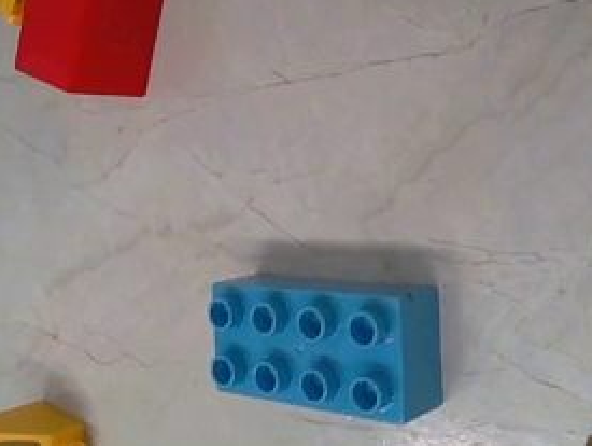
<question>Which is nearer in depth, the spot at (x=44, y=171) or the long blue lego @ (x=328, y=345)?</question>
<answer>The long blue lego @ (x=328, y=345)</answer>
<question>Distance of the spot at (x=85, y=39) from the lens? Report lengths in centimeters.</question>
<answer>Around 25.8 centimeters</answer>
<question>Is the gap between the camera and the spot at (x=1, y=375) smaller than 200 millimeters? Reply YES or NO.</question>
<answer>NO</answer>
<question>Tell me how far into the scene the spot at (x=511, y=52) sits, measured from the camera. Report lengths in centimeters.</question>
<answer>Around 20.3 centimeters</answer>
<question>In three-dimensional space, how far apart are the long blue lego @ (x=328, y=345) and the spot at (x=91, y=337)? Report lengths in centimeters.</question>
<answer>Around 12.6 centimeters</answer>
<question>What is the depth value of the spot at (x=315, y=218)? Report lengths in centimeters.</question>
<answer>Around 24.5 centimeters</answer>
